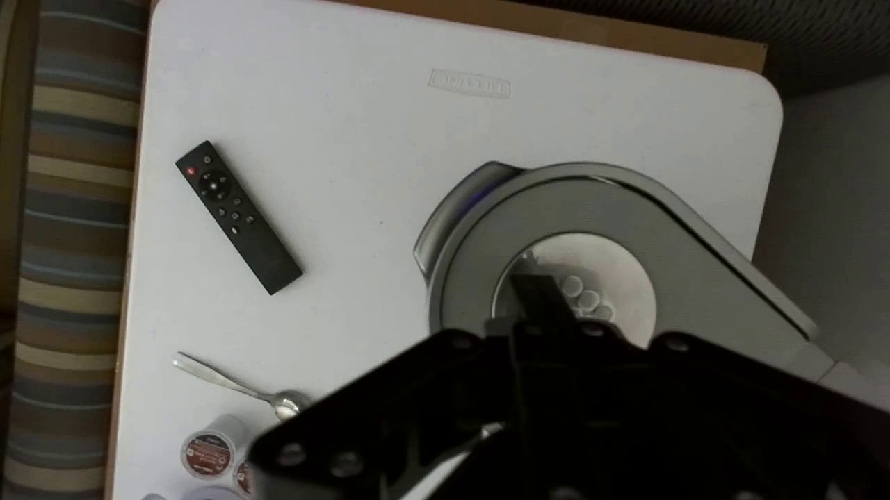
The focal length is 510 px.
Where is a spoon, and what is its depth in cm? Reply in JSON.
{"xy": [288, 401], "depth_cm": 51.4}
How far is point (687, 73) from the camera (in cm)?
49.3
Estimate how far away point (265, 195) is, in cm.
49.3
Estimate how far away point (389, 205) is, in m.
0.498
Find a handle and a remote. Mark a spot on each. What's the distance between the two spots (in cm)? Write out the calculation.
Handle: at (186, 363), depth ≈ 51.4 cm
Remote: at (217, 188), depth ≈ 47.6 cm
Difference across the image ≈ 17.9 cm
Depth difference = 51.4 - 47.6 = 3.8 cm
Total distance = √(difference across the image² + depth difference²) = √(17.9² + 3.8²) = 18.3 cm
